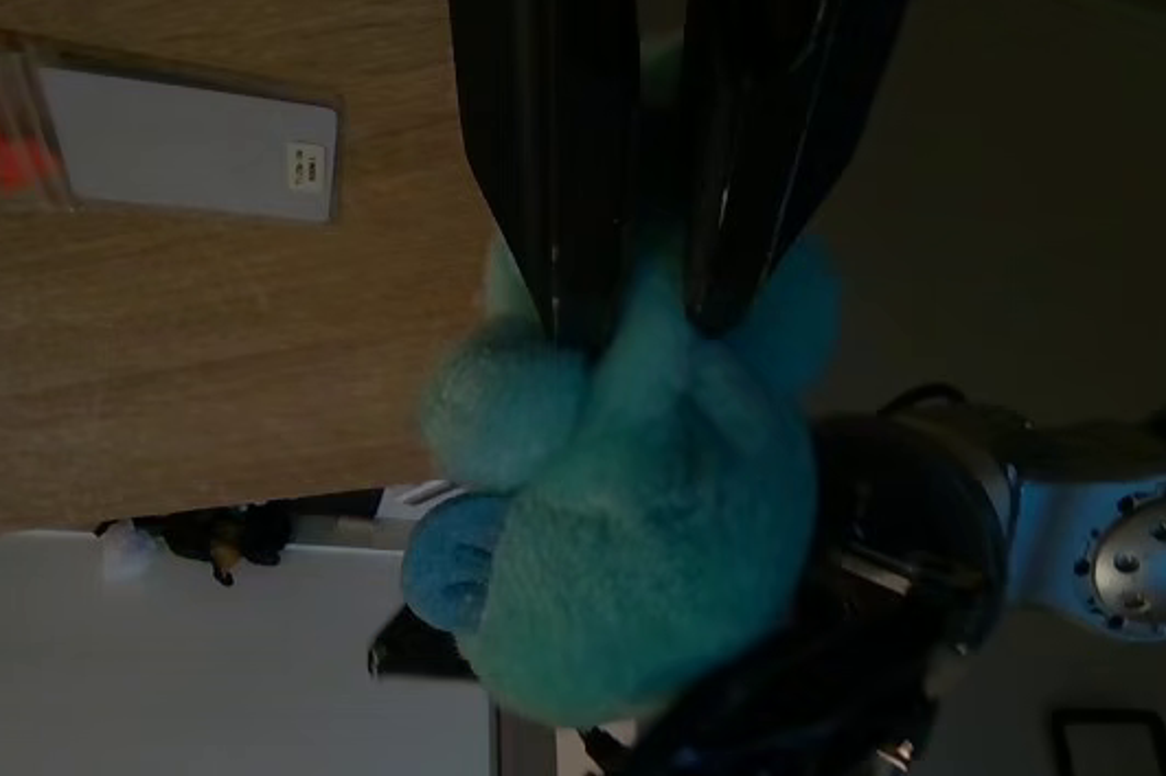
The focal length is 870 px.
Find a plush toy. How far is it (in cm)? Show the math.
Location: (621, 544)
Edge pixels: (434, 454), (813, 498)
Apparent size = √((813 − 434)² + (498 − 454)²) = 382 px
Actual size ≈ 4.7 cm
Depth = focal length × actual size ÷ apparent size = 870 × 4.7 ÷ 382 = 10.7 cm
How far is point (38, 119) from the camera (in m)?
0.281
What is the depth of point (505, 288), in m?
0.102
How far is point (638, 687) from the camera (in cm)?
10.7
